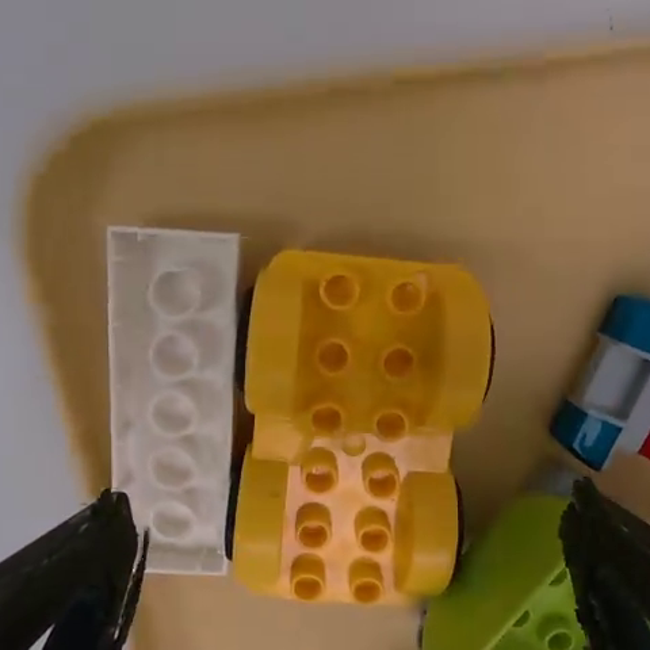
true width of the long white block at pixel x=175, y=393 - 3 centimeters.
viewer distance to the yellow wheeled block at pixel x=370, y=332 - 13 centimeters.
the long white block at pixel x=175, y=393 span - 9 centimeters.
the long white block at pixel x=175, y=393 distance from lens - 14 centimeters.
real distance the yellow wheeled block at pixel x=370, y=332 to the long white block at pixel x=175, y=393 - 5 centimeters.
